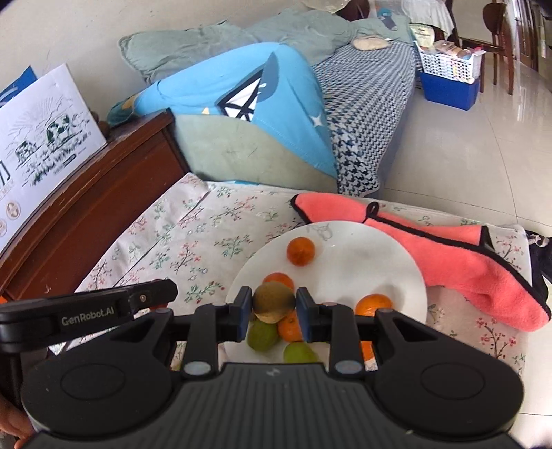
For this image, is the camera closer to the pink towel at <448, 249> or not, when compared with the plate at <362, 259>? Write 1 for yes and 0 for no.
1

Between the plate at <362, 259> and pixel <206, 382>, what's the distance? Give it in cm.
23.3

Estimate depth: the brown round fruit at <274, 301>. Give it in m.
0.136

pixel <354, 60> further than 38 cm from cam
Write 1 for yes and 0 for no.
1

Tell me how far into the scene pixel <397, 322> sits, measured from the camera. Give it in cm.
7.8

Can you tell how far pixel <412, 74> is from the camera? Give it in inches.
42.2

